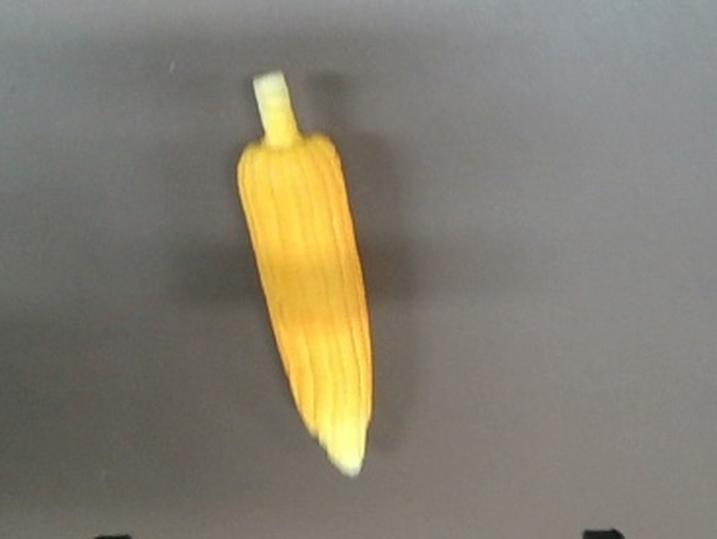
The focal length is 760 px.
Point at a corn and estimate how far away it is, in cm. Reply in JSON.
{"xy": [292, 185], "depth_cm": 33.4}
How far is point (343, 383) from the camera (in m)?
0.37
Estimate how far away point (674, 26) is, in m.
0.34
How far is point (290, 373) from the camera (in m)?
0.37
